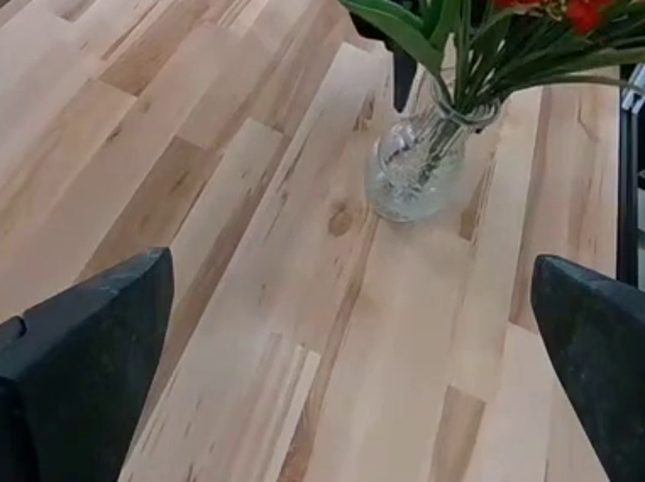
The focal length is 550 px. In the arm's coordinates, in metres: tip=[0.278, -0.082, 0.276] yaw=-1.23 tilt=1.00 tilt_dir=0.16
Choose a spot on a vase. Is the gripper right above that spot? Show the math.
Vase: at (418, 153)
Spot straight below the gripper: (199, 480)
Gap right in the picture ≈ 0.133 m
Gap up in the picture ≈ 0.222 m
Picture right, in the arm's axes = (cos(yaw), sin(yaw)) = (cos(-1.23), sin(-1.23)) = (0.334, -0.942)
Picture up, in the arm's axes = (-sin(yaw), cos(yaw)) = (0.942, 0.334)
Move = gap right × picture right + gap up × picture up = 0.133 × (0.334, -0.942) + 0.222 × (0.942, 0.334) = (0.254, -0.051) m
Target = tip + move = (0.278, -0.082) + (0.254, -0.051) = (0.532, -0.133) m
Length of the move = √(0.254² + (-0.051)²) = 0.259 m
Lined up (within 0.02 m)? 0.259 ≥ 0.02, so no
